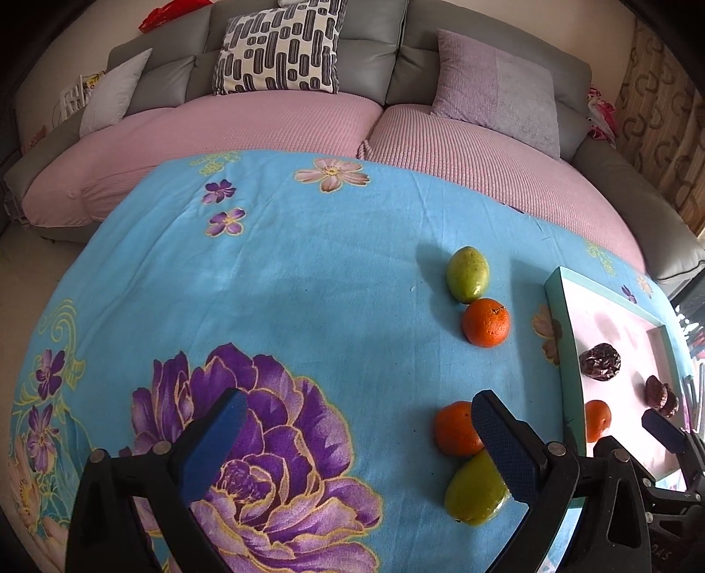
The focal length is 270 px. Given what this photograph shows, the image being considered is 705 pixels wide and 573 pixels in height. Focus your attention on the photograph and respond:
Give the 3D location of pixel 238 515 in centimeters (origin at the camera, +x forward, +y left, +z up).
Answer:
(11.1, 6.8, -11.7)

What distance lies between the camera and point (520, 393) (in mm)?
174

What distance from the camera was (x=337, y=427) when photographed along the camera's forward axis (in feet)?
0.489

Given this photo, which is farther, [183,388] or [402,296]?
[402,296]

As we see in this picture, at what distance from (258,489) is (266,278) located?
5.92 inches

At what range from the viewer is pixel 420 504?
0.128 metres

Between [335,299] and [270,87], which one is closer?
[335,299]

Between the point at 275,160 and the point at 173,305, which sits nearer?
the point at 173,305

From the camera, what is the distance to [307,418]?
0.149 m

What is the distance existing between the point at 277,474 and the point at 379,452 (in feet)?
0.200

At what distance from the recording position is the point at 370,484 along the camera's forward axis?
133 millimetres

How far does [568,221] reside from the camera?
1.194ft

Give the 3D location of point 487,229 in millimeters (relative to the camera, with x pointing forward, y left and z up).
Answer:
(274, -149, 93)

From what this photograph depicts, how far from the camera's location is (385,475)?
0.137 meters

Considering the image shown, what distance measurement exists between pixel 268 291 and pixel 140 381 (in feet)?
0.392

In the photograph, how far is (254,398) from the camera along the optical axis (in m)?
0.150

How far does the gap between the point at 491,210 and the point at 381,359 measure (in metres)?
0.254
